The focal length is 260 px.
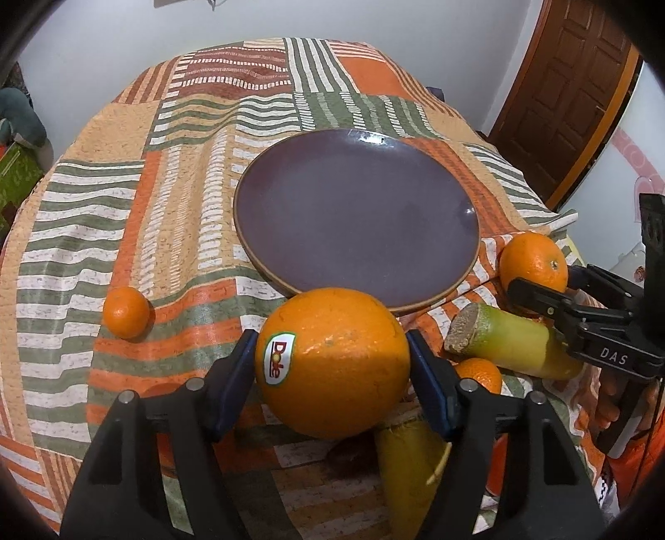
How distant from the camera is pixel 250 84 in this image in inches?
12.20

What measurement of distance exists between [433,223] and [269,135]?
19.7 centimetres

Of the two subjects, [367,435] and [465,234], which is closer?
[367,435]

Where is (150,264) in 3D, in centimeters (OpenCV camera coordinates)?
(-13.9, -0.3, 15.8)

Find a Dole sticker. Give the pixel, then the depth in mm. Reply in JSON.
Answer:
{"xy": [279, 359], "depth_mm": 85}

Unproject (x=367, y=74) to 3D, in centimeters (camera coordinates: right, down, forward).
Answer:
(6.3, -36.8, 38.0)

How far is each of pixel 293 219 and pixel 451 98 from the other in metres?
1.904

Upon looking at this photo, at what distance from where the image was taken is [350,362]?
3.25 inches

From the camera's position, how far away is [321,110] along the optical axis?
0.300 m

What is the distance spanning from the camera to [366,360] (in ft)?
0.276

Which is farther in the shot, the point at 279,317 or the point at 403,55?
the point at 403,55

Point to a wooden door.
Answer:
(574,83)

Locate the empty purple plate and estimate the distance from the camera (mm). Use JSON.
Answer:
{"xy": [358, 208], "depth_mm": 201}

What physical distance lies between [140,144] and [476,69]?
2.011 meters

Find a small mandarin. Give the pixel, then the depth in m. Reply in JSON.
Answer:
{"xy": [126, 312], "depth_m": 0.117}

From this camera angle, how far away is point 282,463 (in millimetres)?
94

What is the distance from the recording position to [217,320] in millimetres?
129

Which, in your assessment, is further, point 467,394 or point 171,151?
point 171,151

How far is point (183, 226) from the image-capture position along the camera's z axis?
0.578 ft

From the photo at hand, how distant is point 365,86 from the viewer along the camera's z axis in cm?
35.3

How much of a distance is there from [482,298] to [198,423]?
18.3 cm
